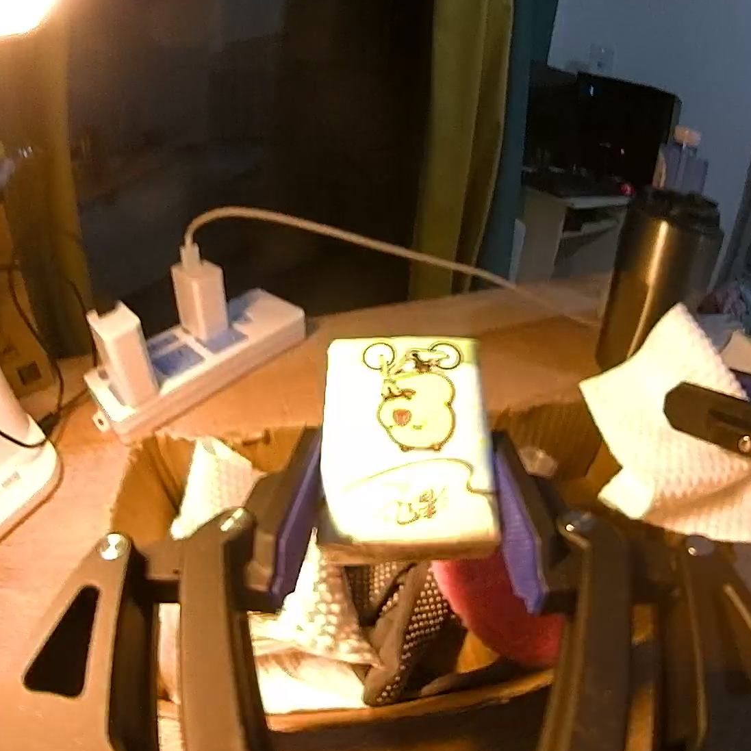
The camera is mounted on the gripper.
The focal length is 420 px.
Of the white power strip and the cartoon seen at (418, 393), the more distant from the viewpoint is the white power strip.
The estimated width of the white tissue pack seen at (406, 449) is 4.3cm.
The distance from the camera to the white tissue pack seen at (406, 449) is 10.3cm.
